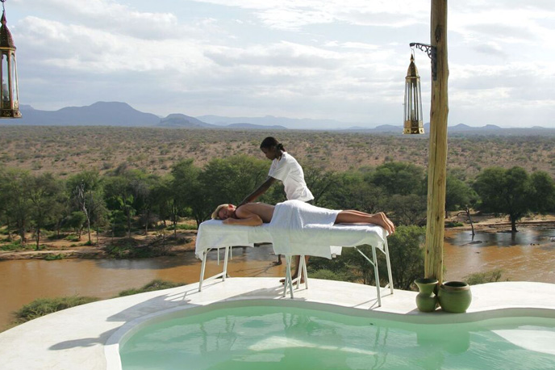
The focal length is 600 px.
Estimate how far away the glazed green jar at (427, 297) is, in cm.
452.7
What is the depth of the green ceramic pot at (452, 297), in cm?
446.9
